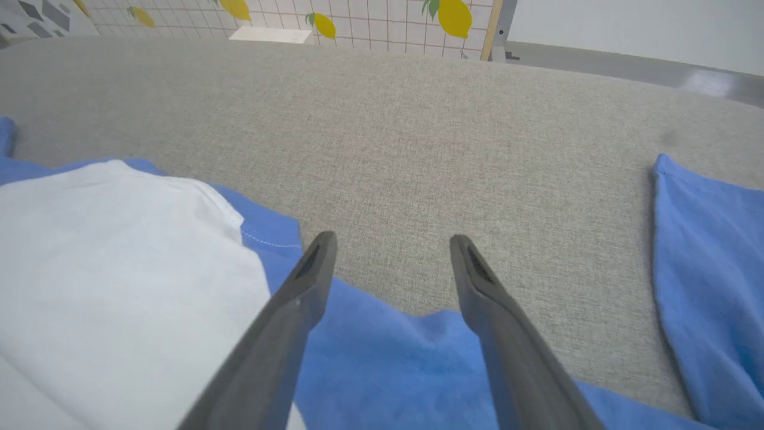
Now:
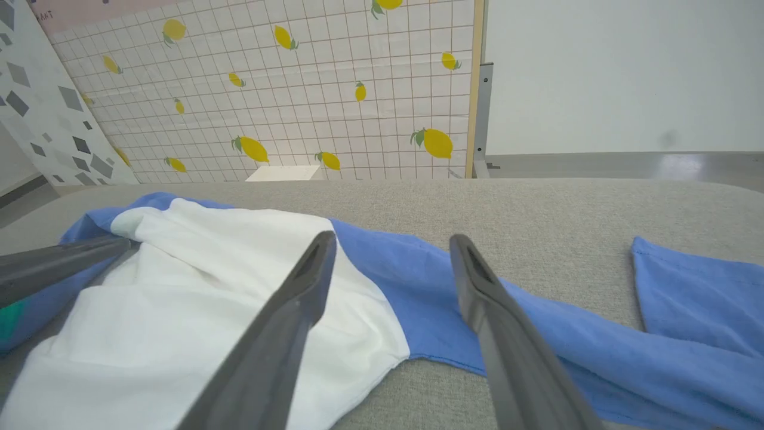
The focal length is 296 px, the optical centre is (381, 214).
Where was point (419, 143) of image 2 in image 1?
[432, 14]
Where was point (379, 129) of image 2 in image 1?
out of view
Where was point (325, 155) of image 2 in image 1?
[318, 18]
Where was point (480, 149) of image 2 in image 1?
[502, 32]
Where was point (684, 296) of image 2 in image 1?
[698, 223]
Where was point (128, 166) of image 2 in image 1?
[87, 16]
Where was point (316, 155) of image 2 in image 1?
[307, 17]
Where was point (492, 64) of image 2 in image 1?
out of view
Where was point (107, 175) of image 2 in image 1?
[64, 27]
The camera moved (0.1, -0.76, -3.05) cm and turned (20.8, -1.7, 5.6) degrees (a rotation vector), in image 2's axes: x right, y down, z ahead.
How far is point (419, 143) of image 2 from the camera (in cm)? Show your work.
Same point in image 1: (432, 14)
Lens distortion: small
Corrected for the turn = (432, 14) rotated by (-20.8, 1.7, -5.6) degrees = (421, 140)
Parallax in y = 140 - 143 = -3 px, too small to triangulate
Depth by eye ~ 85.8 cm
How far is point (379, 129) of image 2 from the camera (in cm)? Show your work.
Same point in image 1: out of view, so can't triangulate
Depth by eye ~ 85.6 cm
